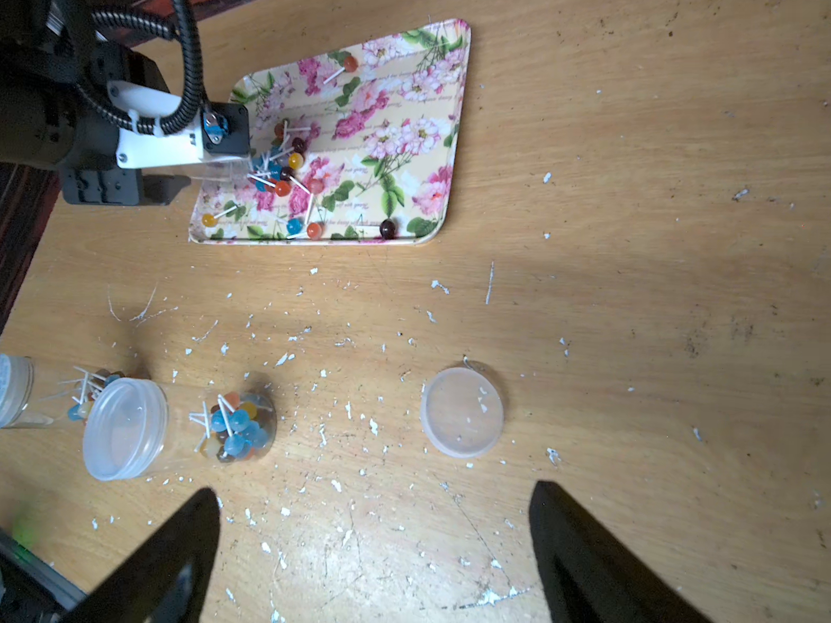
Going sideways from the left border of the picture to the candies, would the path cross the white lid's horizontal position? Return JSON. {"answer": "yes"}
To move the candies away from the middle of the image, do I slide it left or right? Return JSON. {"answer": "left"}
